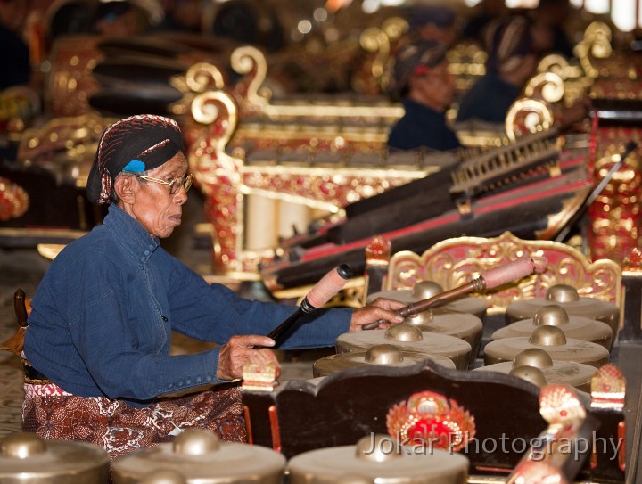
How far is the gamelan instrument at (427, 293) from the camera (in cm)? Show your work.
Edge pixels: (371, 296), (485, 314)
True size ≈ 25.3 cm
Size in pixels = √((485 − 371)² + (314 − 296)²) = 115 px
Focal length ≈ 2780 px
Distance from the camera = focal length × true size ÷ size in pixels = 2780 × 25.3 ÷ 115 = 611.6 cm
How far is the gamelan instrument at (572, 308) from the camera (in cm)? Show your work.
Edge pixels: (506, 308), (619, 321)
True size ≈ 24.8 cm
Size in pixels = √((619 − 506)² + (321 − 308)²) = 114 px
Distance from the camera = focal length × true size ÷ size in pixels = 2780 × 24.8 ÷ 114 = 604.8 cm
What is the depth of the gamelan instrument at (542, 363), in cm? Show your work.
Edge pixels: (481, 367), (588, 391)
True size ≈ 18.7 cm
Size in pixels = √((588 − 481)² + (391 − 367)²) = 110 px
Distance from the camera = focal length × true size ÷ size in pixels = 2780 × 18.7 ÷ 110 = 472.6 cm
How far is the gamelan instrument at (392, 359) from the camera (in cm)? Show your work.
Edge pixels: (312, 367), (450, 358)
True size ≈ 23.5 cm
Size in pixels = √((450 − 312)² + (367 − 358)²) = 138 px
Distance from the camera = focal length × true size ÷ size in pixels = 2780 × 23.5 ÷ 138 = 473.4 cm
